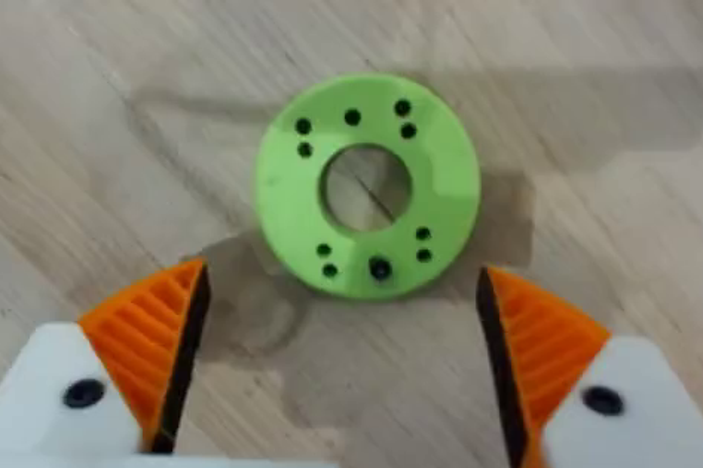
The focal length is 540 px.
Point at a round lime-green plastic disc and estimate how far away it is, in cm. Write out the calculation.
Position in the image: (378, 110)
Edge pixels: (367, 75), (367, 299)
Span in the image = 299 − 75 = 224 px
Actual span ≈ 8.8 cm
Distance from the camera = focal length × actual span / span in the image = 540 × 8.8 / 224 = 21.2 cm
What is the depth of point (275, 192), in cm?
21.6
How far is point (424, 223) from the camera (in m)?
0.214
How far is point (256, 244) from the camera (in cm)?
24.1
